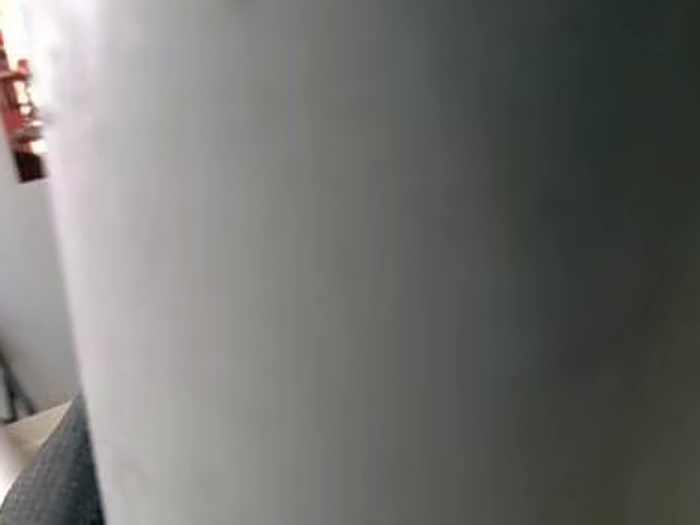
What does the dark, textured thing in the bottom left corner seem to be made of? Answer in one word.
Fabric

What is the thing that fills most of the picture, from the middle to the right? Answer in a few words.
a blurry, smooth grey surface

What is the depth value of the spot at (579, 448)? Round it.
5 centimetres

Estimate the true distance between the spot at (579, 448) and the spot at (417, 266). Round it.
2 centimetres

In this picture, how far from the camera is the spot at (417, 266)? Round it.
5 centimetres

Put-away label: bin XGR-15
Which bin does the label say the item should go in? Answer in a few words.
bin XGR-15

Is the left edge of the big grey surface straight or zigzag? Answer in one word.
Straight

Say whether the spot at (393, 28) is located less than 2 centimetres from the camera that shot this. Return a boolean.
False

